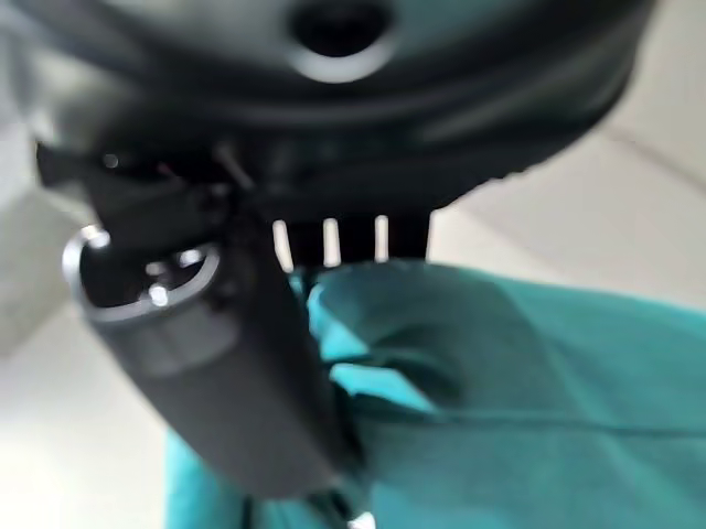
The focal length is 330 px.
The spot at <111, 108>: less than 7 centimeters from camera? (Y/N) Y.
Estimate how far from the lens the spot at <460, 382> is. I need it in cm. Seen from the camera, the spot at <460, 382> lies at a depth of 10.2 centimeters.
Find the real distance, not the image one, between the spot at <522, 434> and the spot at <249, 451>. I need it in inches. The real-world distance between the spot at <522, 434> and the spot at <249, 451> is approximately 3.4 inches.
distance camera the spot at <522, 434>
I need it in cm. The distance from the camera to the spot at <522, 434> is 11.1 centimeters.
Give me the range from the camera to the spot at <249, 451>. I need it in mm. Measured from the camera, the spot at <249, 451> is 84 millimeters away.
